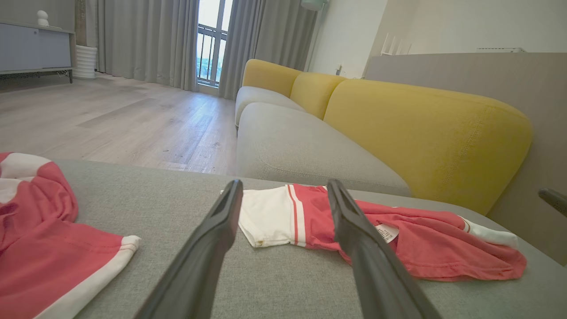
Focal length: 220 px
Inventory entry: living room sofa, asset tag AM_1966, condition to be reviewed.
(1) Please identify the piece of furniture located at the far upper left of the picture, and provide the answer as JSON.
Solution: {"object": "cabinet"}
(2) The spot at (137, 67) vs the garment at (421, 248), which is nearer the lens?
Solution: the garment at (421, 248)
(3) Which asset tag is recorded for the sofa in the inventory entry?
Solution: Asset tag AM_1966
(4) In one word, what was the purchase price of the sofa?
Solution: Unknown
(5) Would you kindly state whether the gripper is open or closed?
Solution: The gripper is open.
